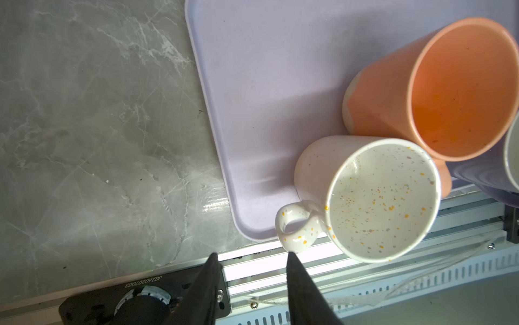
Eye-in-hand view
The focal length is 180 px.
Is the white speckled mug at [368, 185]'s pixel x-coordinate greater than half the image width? yes
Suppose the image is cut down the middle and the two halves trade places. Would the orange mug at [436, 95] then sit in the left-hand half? yes
